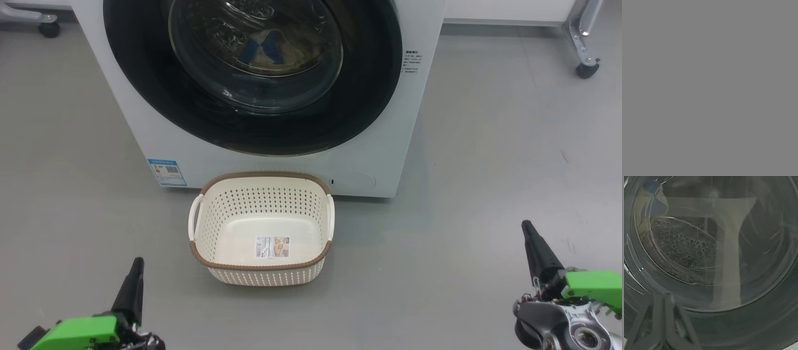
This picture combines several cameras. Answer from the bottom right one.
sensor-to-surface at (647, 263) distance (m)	0.529
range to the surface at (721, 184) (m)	0.475
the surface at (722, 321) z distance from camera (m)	0.544
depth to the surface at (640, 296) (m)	0.515
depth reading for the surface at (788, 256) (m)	0.503
